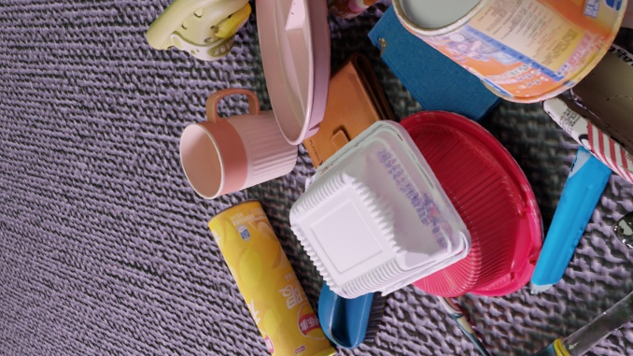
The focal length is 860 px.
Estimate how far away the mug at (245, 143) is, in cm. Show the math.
Opposite edges: (189, 182), (296, 146)
Real size across the line of sight ~ 12.7 cm
Size in pixels = sqrt((296 - 189)**2 + (182 - 146)**2) = 113 px
Distance = focal length * real size / size in pixels = 860 * 12.7 / 113 = 96.7 cm
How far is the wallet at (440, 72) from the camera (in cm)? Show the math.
Opposite edges: (372, 29), (481, 119)
Real size across the line of sight ~ 12.8 cm
Size in pixels = sqrt((481 - 372)**2 + (119 - 29)**2) = 141 px
Distance = focal length * real size / size in pixels = 860 * 12.8 / 141 = 78.1 cm
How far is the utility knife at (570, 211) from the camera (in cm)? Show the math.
Opposite edges: (591, 153), (535, 293)
Real size across the line of sight ~ 12.9 cm
Size in pixels = sqrt((591 - 535)**2 + (293 - 153)**2) = 151 px
Distance = focal length * real size / size in pixels = 860 * 12.9 / 151 = 73.5 cm
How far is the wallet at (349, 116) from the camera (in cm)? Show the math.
Opposite edges: (303, 144), (385, 94)
Real size across the line of sight ~ 10.1 cm
Size in pixels = sqrt((385 - 303)**2 + (144 - 94)**2) = 96 px
Distance = focal length * real size / size in pixels = 860 * 10.1 / 96 = 90.5 cm
